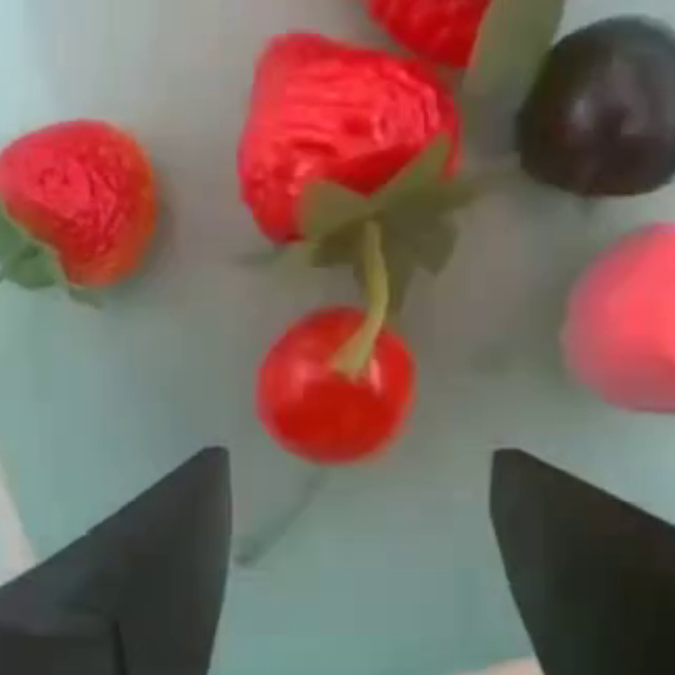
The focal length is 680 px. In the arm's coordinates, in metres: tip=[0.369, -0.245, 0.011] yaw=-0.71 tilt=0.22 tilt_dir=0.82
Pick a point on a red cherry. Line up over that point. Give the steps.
Red cherry: pixel (335, 391)
Spot straight below the gripper: (340, 458)
Gap right in the image ~ -0.002 m
Gap up in the image ~ 0.016 m
Image right, in the arm's axes = (cos(yaw), sin(yaw)) = (cos(-0.71), sin(-0.71)) = (0.758, -0.652)
Image up, in the arm's axes = (-sin(yaw), cos(yaw)) = (0.652, 0.758)
Move = gap right * image right + gap up * image up = -0.002 * (0.758, -0.652) + 0.016 * (0.652, 0.758) = (0.009, 0.013) m
Target = tip + move = (0.369, -0.245) + (0.009, 0.013) = (0.378, -0.232) m
Length of the move = sqrt(0.009**2 + 0.013**2) = 0.016 m
Lined up before moving (within 0.02 m)? 0.016 < 0.02, so yes
